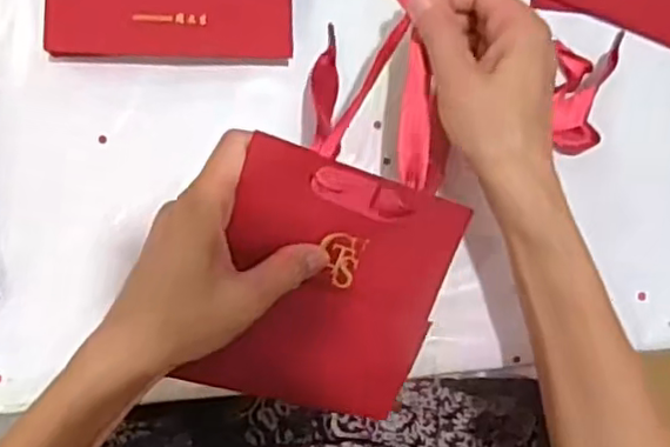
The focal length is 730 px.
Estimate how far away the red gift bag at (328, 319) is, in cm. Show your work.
Endpoints: (362, 170), (286, 402)
Actual size ≈ 13.4 cm
Size in pixels = √((362 - 286)² + (402 - 170)²) = 244 px
Distance = focal length · actual size / size in pixels = 730 · 13.4 / 244 = 40.1 cm
